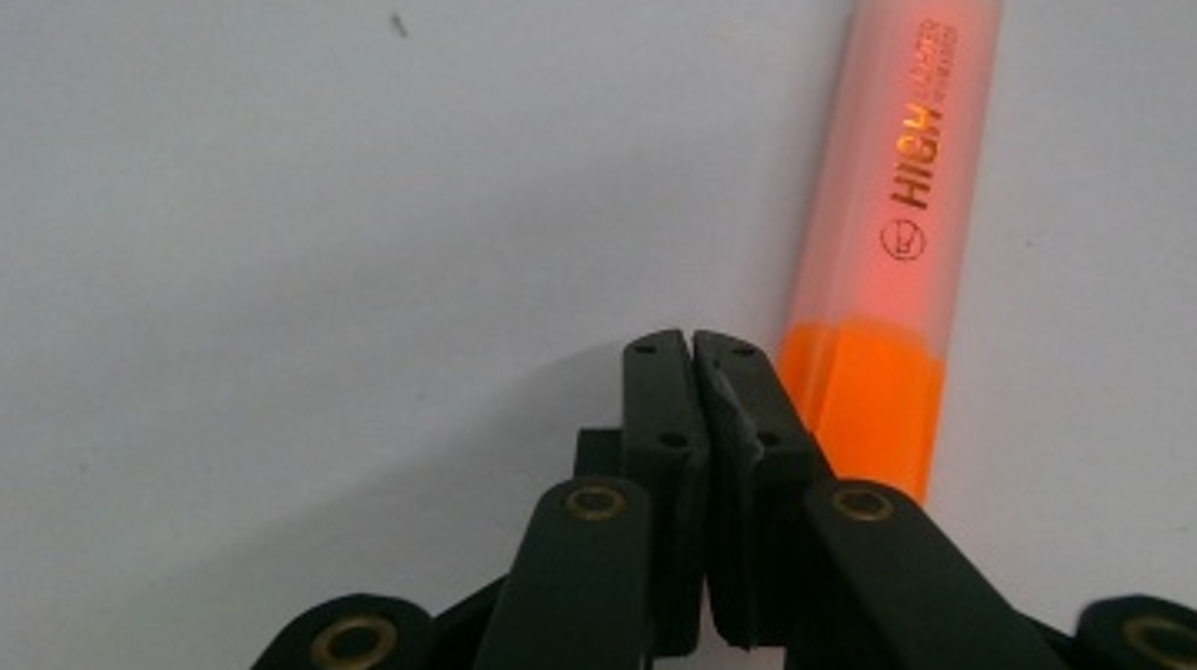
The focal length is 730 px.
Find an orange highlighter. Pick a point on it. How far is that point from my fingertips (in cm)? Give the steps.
Where the fingertips would meet: at (701, 435), depth ~ 11.4 cm
Orange highlighter: at (878, 278), depth ~ 11.1 cm
Ahead = object depth - fingertip depth = 11.1 - 11.4 = -0.3 cm
Right of the fingertips ~ 2.7 cm
Down from the fingertips ~ -2.4 cm
Straight-line distance = sqrt(ahead**2 + right**2 + down**2) = sqrt((-0.3)**2 + 2.7**2 + (-2.4)**2) = 3.6 cm
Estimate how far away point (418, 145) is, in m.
0.121
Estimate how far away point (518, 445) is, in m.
0.109
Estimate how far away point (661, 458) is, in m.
0.076
